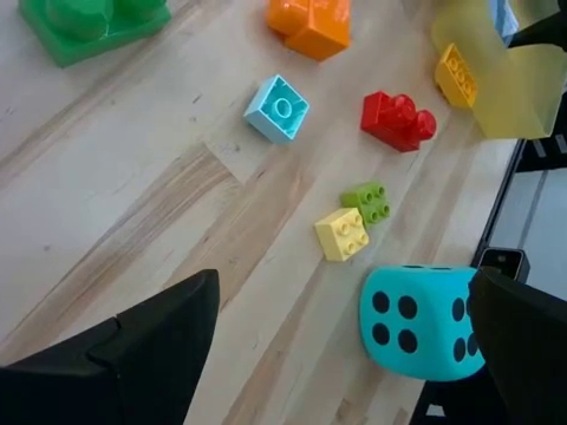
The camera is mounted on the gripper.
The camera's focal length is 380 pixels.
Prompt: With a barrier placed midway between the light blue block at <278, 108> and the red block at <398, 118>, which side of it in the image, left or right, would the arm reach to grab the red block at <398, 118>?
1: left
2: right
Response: 2

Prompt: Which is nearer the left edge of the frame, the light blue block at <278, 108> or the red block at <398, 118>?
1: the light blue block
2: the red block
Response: 1

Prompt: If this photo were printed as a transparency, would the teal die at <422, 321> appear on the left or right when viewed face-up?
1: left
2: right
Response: 2

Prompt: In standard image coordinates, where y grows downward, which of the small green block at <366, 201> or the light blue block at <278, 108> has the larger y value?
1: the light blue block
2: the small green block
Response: 2

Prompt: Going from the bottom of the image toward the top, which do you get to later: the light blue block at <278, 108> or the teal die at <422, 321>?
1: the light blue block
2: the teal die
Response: 1

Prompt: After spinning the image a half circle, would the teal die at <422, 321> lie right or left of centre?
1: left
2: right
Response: 1

